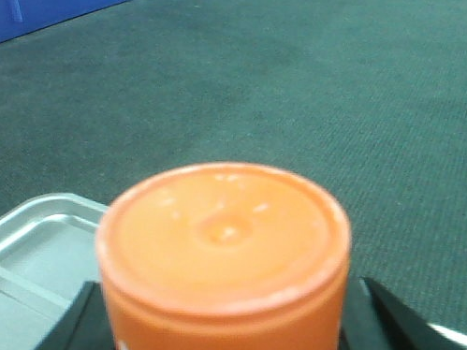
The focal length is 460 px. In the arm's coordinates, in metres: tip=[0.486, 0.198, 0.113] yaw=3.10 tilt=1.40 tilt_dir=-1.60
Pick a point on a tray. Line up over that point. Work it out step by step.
Tray: pixel (1, 288)
Spot straight below the gripper: (223, 301)
Gap right in the image ≈ -0.084 m
Gap up in the image ≈ 0.045 m
Image right, in the arm's axes = (cos(yaw), sin(yaw)) = (cos(3.10), sin(3.10)) = (-0.999, 0.042)
Image up, in the arm's axes = (-sin(yaw), cos(yaw)) = (-0.042, -0.999)
Move = gap right * image right + gap up * image up = -0.084 * (-0.999, 0.042) + 0.045 * (-0.042, -0.999) = (0.082, -0.048) m
Target = tip + move = (0.486, 0.198) + (0.082, -0.048) = (0.568, 0.150) m
Distance to move = sqrt(0.082^2 + (-0.048)^2) = 0.095 m
Lined up before the move (within 0.02 m)? 0.095 >= 0.02, so no
